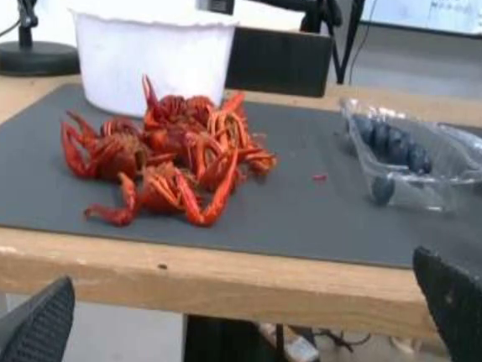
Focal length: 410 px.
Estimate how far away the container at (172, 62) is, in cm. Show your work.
Physical size: about 18.4 cm
Endpoints: (80, 62), (227, 63)
Size in the image = sqrt((227 - 80)^2 + (63 - 62)^2) = 147 px
Distance = focal length * physical size / size in the image = 410 * 18.4 / 147 = 51.3 cm
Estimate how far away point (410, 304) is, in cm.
24.7
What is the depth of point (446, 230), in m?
0.322
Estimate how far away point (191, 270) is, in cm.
25.3
